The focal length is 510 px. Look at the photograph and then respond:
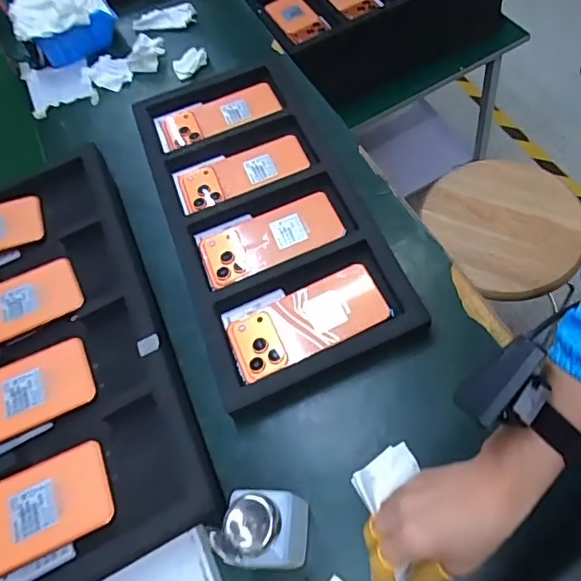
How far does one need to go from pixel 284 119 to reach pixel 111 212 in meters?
0.268

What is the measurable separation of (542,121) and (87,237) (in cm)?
152.8

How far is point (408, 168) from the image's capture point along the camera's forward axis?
1.551 meters

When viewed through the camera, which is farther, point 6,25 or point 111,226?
point 6,25

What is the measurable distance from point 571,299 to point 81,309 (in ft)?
2.753

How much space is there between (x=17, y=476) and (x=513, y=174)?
0.973m

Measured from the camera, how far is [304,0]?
99.4 centimetres

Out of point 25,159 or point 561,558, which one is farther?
point 25,159

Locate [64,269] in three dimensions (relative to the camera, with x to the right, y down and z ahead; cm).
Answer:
(-26.0, -2.8, 64.0)

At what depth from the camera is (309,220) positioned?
2.112 ft

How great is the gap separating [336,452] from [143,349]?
0.727 feet

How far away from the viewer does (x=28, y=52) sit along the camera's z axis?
2.870 ft

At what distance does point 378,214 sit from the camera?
643mm

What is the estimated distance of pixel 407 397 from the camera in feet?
1.805

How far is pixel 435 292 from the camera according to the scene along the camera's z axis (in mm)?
583

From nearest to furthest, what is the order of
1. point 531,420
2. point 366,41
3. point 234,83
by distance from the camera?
point 531,420 → point 234,83 → point 366,41

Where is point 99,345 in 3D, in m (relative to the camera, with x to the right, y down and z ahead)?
(-0.199, 0.056, 0.584)

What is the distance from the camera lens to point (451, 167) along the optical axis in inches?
61.67

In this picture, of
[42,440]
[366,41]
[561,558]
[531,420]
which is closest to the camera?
[531,420]

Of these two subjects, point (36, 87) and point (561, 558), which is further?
point (36, 87)

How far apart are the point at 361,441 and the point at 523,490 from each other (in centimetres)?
19.9

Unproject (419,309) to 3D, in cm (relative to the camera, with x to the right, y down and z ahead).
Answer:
(14.3, 2.0, 55.3)

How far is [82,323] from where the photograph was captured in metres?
0.600
